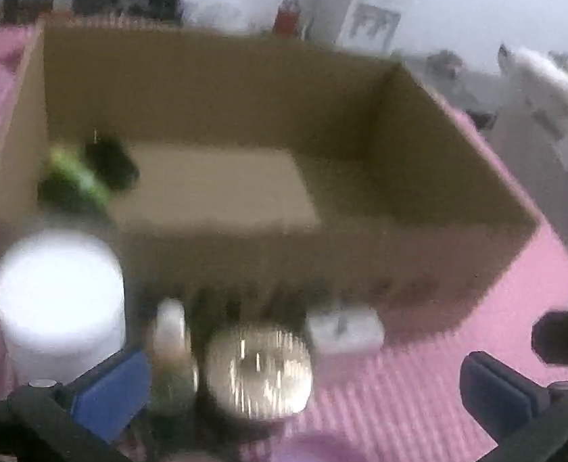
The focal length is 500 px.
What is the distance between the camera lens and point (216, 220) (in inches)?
14.45

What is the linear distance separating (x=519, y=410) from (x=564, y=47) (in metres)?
2.67

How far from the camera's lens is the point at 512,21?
201.7 centimetres

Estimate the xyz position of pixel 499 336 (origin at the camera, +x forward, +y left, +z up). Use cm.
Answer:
(36.7, -16.8, -8.2)

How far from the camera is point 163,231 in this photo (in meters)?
0.20

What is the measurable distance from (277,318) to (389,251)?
69 mm

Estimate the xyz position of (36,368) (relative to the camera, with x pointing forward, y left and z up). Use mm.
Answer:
(161, 88, -48)

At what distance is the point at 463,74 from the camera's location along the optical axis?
208.0cm

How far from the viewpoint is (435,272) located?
0.29 m

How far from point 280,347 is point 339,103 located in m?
0.25

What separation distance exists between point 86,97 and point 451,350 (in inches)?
12.83

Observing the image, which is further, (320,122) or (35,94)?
(320,122)

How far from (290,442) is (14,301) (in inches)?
5.91

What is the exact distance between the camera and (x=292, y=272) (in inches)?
9.61

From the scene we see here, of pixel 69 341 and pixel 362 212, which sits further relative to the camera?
pixel 362 212

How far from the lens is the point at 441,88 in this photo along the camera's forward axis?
1.90 m

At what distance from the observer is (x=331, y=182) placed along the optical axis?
17.38 inches

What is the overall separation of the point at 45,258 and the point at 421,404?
9.46 inches

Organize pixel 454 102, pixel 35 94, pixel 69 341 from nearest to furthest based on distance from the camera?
pixel 69 341, pixel 35 94, pixel 454 102

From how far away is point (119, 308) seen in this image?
0.17 meters

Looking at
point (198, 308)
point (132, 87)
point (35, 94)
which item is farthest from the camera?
point (132, 87)

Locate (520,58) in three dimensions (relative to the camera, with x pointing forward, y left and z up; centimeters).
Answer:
(77.7, -40.5, 30.0)

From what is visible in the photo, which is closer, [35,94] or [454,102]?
[35,94]
